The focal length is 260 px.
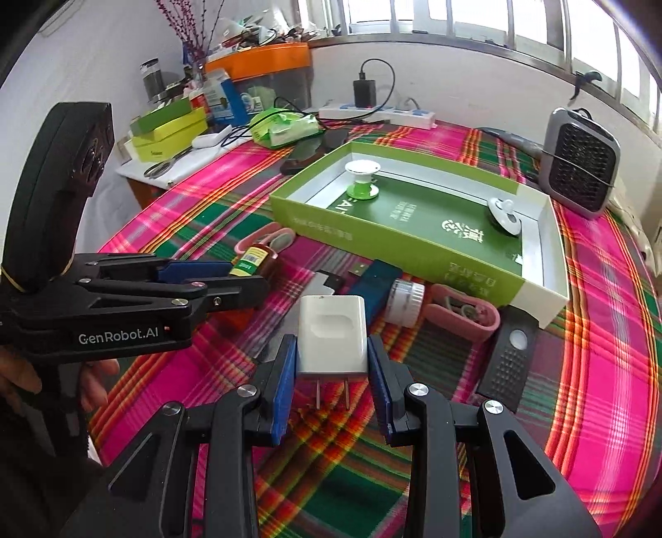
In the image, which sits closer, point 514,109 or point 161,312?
point 161,312

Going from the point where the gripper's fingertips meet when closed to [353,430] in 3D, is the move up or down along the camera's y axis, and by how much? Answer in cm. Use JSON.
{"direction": "down", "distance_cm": 4.2}

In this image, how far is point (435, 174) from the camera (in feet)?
0.804

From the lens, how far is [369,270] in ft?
0.544

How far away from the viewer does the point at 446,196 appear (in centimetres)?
23.6

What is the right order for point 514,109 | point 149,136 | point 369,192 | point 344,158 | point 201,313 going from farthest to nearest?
point 149,136, point 514,109, point 344,158, point 369,192, point 201,313

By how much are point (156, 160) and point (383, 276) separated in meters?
0.686

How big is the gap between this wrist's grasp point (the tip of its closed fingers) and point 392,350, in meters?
0.039

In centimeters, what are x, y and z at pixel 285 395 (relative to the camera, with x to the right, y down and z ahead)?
(-1.6, 4.2, 8.4)

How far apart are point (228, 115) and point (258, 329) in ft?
2.140

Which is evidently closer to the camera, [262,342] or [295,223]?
[262,342]

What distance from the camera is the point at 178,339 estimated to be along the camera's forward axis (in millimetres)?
84

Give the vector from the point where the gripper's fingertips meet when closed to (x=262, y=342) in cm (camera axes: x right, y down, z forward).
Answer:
(-4.3, 0.4, 2.5)

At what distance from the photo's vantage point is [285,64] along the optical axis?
45.4 cm

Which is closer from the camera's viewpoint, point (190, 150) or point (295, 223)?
point (295, 223)

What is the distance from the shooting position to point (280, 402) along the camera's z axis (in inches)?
2.96

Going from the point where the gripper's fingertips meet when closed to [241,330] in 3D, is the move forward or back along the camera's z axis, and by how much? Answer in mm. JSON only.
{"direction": "forward", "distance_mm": 32}

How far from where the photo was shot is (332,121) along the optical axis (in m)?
0.472

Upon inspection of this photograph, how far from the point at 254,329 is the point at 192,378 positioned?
0.179 feet

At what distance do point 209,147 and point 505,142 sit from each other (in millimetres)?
646

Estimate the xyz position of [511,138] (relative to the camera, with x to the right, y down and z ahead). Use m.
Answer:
(0.363, -0.278, 0.354)

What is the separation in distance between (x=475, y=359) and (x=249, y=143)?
1.626 ft

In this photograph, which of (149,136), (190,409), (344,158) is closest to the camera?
(190,409)

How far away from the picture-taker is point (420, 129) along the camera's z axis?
406 millimetres

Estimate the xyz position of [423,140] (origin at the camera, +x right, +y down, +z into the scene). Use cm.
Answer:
(15.8, -23.1, 36.2)

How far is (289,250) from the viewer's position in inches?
8.18

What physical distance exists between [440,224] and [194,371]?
0.742 ft
